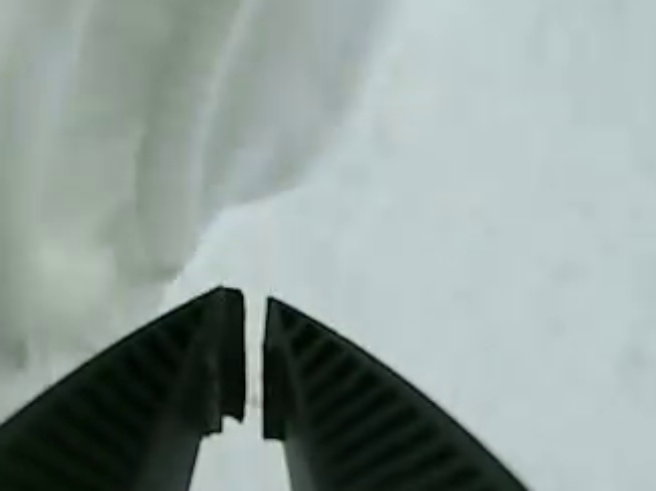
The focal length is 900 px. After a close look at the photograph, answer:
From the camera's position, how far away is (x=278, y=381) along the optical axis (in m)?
0.121

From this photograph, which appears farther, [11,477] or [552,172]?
[552,172]

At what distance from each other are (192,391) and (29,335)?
52 millimetres

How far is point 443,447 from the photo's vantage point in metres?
0.101

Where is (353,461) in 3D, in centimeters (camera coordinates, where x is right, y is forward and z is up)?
(0.3, 9.9, -2.3)

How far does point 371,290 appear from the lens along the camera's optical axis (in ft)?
0.505

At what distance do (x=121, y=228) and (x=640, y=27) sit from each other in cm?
8.7

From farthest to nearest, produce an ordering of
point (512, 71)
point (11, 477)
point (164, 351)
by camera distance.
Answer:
point (512, 71) > point (164, 351) > point (11, 477)

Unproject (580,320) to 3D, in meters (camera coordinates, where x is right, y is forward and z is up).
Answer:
(0.043, 0.158, -0.013)

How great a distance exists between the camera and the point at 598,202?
0.150 metres

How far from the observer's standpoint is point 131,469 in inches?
3.79

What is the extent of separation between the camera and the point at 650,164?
148mm

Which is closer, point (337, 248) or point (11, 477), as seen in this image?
point (11, 477)

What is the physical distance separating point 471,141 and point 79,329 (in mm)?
72

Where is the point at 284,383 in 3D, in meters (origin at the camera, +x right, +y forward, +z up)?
(-0.006, 0.117, -0.018)

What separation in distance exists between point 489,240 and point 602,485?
0.177 ft

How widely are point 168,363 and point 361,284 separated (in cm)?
4.7

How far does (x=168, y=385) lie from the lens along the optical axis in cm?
11.1

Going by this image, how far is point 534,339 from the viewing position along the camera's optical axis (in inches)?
6.25

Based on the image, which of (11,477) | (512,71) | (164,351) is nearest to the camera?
(11,477)

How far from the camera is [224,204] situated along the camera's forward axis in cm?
14.7

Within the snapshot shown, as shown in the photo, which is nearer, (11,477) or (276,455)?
(11,477)
